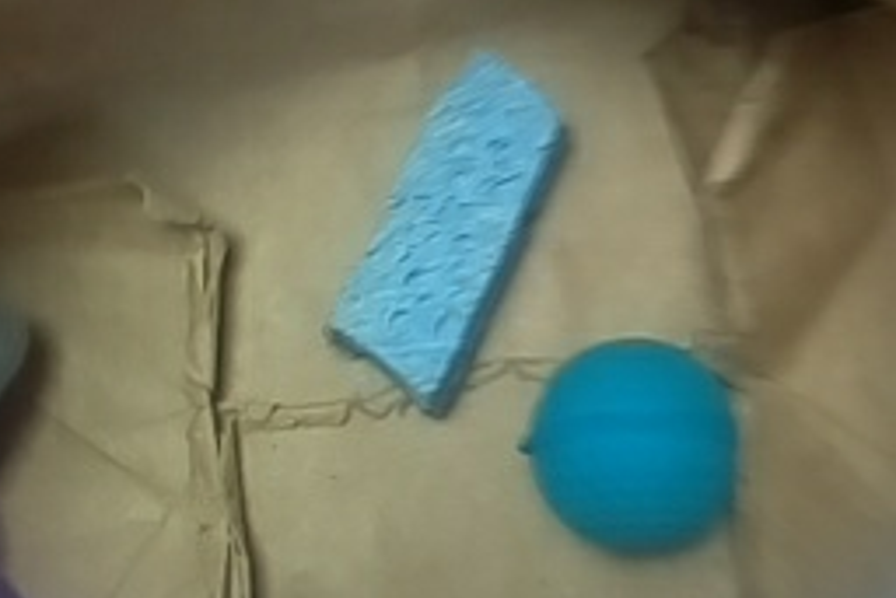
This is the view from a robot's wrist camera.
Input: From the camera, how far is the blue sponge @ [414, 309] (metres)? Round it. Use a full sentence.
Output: The range from the camera to the blue sponge @ [414, 309] is 0.23 m.
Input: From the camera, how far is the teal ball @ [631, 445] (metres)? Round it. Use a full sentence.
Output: The range from the camera to the teal ball @ [631, 445] is 0.23 m.
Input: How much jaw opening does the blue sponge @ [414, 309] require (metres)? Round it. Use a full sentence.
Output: Edge to edge, the blue sponge @ [414, 309] spans 0.03 m.
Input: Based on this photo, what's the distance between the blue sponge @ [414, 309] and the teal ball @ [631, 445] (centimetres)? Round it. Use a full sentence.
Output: The vector from the blue sponge @ [414, 309] to the teal ball @ [631, 445] has a length of 5 cm.
